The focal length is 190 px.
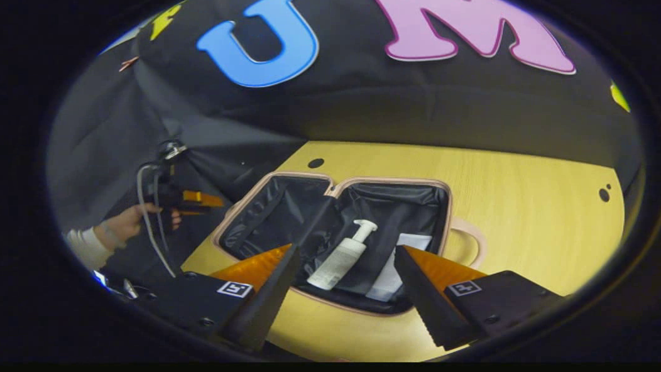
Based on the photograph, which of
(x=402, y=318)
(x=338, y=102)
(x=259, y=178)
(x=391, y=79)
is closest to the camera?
(x=402, y=318)

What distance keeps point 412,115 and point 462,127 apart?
0.124 m

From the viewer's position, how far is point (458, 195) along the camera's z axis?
333mm

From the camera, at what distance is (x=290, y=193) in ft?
1.472

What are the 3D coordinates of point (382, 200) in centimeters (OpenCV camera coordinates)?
(10.8, 3.5, 38.3)

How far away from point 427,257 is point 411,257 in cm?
1.2

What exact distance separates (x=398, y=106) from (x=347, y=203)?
26.6 cm

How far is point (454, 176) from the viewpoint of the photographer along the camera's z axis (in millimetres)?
367

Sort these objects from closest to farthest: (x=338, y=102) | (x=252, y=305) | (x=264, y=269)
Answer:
(x=252, y=305) < (x=264, y=269) < (x=338, y=102)

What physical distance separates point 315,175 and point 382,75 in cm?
29.0

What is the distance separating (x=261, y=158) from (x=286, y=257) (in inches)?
22.54

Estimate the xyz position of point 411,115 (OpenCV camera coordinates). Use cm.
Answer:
(18.2, -18.0, 37.3)

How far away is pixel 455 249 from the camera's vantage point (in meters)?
0.261

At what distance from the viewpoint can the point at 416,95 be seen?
30.9cm

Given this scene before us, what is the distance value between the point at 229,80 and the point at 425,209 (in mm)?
592

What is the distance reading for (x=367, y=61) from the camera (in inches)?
10.76

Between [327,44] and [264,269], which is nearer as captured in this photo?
[264,269]

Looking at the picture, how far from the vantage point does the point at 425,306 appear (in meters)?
0.070

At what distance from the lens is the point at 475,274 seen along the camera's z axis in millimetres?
73

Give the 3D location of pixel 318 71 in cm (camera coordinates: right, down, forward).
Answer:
(-2.9, -27.6, 33.1)

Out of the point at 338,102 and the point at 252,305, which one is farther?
the point at 338,102

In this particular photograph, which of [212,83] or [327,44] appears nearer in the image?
[327,44]

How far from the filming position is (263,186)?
47.0 centimetres
